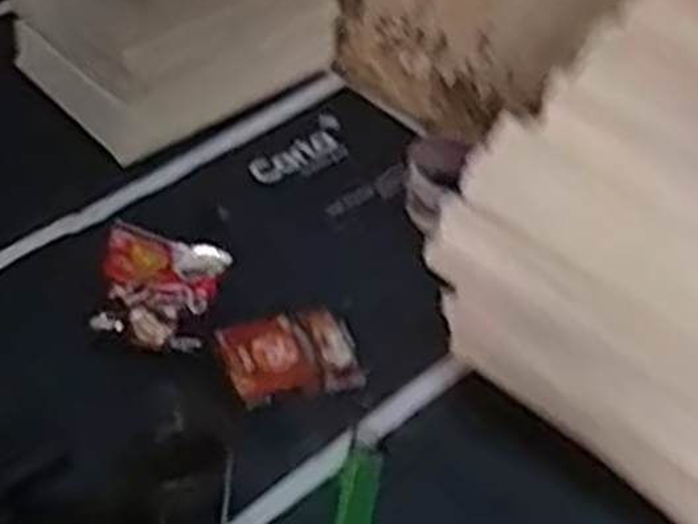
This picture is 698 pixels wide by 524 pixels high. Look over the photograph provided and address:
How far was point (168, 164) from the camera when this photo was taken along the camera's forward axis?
0.852 metres

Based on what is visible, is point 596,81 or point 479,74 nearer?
point 596,81

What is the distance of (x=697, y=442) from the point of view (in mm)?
546

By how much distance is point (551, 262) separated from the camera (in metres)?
0.587

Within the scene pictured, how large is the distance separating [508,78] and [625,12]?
270mm

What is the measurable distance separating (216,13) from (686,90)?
0.391m

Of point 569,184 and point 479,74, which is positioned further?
point 479,74

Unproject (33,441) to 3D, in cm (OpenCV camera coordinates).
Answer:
(-19.2, 11.0, 62.7)

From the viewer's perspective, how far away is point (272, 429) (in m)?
0.671

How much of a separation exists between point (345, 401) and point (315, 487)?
67 mm

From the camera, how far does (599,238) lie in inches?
22.56

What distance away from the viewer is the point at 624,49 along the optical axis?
560mm

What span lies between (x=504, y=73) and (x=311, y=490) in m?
0.366

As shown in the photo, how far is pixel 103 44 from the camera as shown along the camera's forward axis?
784 mm

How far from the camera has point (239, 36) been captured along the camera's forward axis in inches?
33.12

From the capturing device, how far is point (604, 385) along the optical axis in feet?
1.904

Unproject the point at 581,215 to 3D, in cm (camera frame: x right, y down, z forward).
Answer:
(12.3, -2.3, 57.7)

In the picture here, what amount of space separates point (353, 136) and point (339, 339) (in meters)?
0.248

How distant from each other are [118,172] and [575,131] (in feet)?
1.351

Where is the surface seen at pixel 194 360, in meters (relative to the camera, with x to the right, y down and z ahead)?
(-0.107, 0.069, 0.720)
